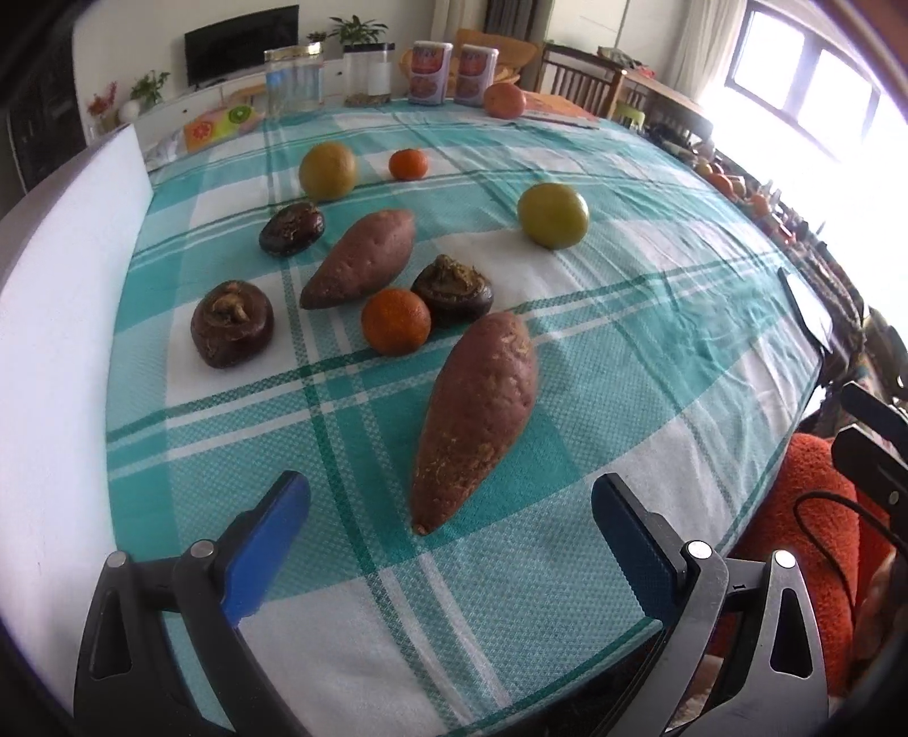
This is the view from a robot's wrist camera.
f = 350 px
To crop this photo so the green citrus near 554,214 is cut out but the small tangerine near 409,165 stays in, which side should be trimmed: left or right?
Right
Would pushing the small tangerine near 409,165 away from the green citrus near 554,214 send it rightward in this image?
No
